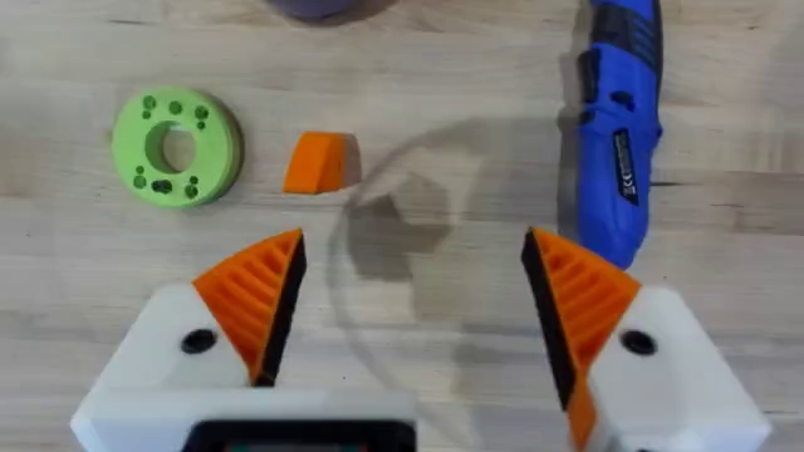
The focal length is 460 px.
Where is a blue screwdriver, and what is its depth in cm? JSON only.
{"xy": [621, 63], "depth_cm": 30.3}
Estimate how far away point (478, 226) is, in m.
0.352
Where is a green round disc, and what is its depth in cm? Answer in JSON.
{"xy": [166, 108], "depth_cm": 33.0}
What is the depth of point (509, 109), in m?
0.344
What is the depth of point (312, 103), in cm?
34.8
